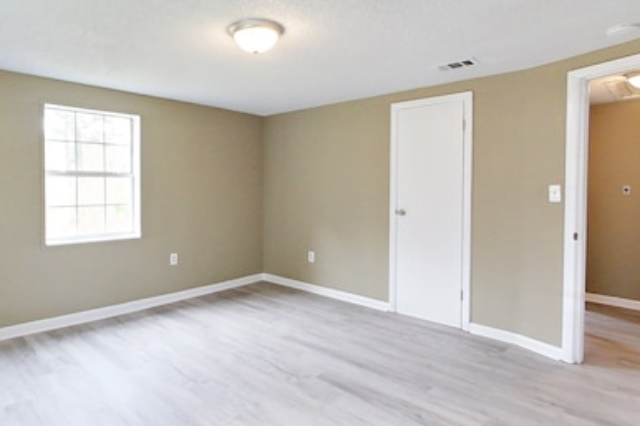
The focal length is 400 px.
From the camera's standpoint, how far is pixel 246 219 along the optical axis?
5.24 metres

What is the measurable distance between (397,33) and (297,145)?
2593 mm

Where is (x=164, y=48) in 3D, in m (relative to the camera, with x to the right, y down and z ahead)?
(-1.13, -1.18, 2.62)

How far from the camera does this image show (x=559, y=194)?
3435 mm

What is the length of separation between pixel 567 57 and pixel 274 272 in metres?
3.81

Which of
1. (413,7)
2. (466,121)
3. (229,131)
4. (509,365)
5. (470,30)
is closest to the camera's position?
(413,7)

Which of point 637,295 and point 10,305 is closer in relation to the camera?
point 10,305

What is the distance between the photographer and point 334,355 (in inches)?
127

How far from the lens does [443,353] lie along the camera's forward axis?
3.41 metres

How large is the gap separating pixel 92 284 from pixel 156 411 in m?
1.93

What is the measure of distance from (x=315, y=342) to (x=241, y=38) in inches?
97.1

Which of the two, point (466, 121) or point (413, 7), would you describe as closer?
point (413, 7)

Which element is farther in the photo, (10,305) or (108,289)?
(108,289)

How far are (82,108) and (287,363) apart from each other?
9.76ft

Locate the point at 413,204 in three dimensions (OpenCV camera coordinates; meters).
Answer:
(0.87, -0.10, 4.23)

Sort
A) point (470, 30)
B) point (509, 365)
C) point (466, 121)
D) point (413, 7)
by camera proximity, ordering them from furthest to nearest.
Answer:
point (466, 121)
point (509, 365)
point (470, 30)
point (413, 7)

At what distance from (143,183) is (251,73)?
171 centimetres

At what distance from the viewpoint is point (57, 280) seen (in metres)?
3.32

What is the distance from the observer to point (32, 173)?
3102 millimetres

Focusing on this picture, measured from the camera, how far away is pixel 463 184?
3.94 m

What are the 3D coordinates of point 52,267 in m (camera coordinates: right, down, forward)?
(-2.49, 0.50, 3.29)

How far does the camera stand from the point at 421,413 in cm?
251

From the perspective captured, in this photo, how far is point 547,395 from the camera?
2860 mm
